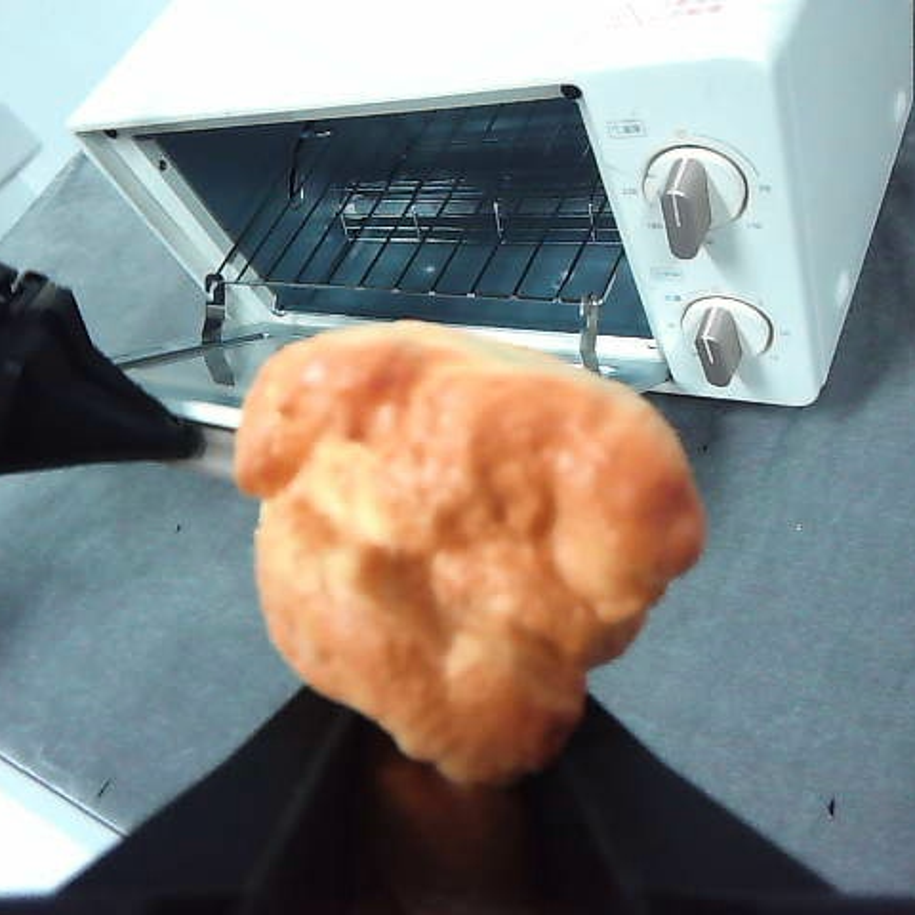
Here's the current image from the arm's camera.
teleop here, will the golden-brown bread at <460, 534> fit between the pads at 29 millimetres open? Write 1 for yes and 0 for no. 0
Looking at this photo, what's the depth of the oven at <803, 117>? Roughly 284 millimetres
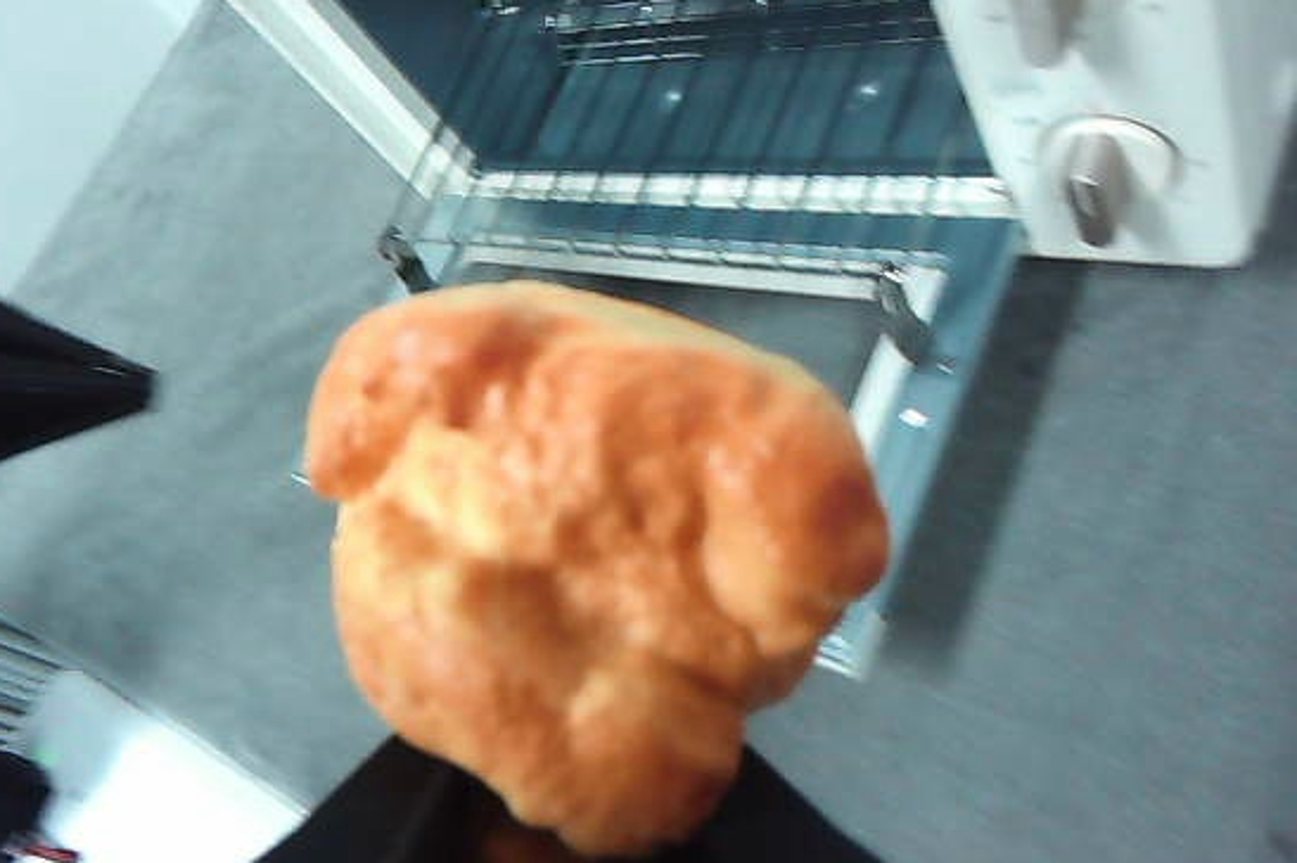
Looking at this photo, what's the depth of the golden-brown bread at <586, 548>? Roughly 81 millimetres
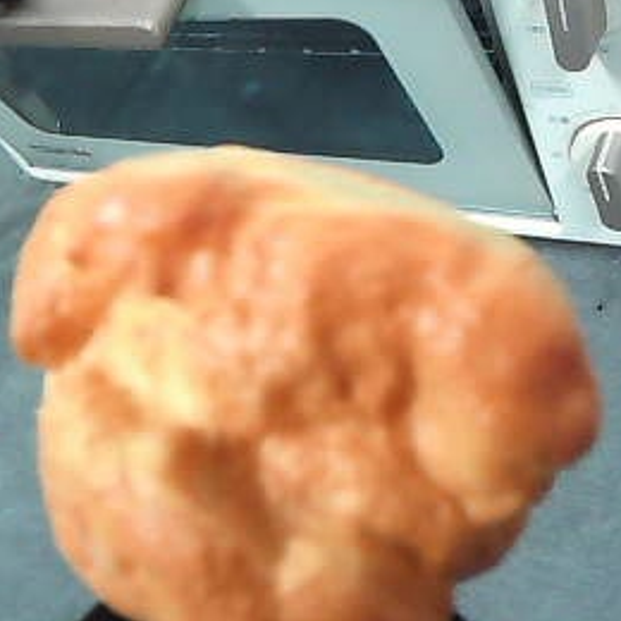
Looking at this photo, what's the depth of the bread at <299, 426>? Roughly 81 millimetres
